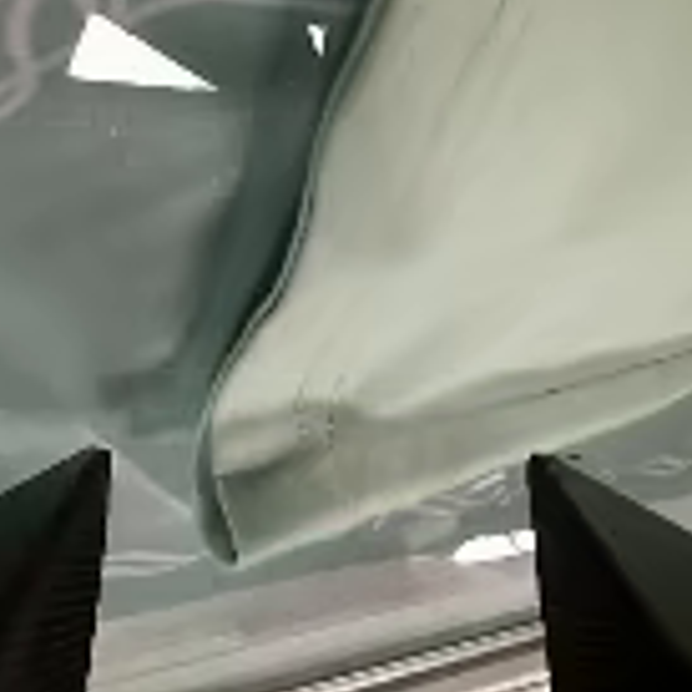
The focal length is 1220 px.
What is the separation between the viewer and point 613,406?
10.52 inches

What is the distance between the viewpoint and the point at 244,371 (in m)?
0.194

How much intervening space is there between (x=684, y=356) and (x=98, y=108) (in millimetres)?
166

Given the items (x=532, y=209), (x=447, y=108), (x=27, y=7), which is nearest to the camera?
(x=27, y=7)

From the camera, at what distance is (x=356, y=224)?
0.580 feet

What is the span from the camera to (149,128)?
0.473ft

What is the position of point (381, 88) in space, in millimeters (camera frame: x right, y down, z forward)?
(5, -33, 156)

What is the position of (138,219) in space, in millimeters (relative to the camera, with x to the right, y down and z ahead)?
(-27, -16, 156)

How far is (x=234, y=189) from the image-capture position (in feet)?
0.522

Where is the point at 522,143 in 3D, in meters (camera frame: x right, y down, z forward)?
(0.026, -0.030, 0.179)

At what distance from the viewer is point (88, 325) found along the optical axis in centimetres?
16.8

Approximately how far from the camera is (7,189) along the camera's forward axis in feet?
0.465

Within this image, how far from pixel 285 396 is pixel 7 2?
3.84 inches

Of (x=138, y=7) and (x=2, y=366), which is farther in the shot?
(x=2, y=366)

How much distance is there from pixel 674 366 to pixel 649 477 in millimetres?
56

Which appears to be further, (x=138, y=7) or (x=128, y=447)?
(x=128, y=447)

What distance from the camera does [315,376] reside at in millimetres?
205

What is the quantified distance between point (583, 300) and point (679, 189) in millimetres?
28

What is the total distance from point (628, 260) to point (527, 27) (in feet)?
0.237

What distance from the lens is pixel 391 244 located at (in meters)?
0.185

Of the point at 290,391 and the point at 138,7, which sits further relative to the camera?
the point at 290,391

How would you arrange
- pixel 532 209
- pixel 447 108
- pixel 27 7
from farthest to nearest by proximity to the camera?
pixel 532 209
pixel 447 108
pixel 27 7

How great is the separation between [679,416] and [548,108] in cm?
13.5
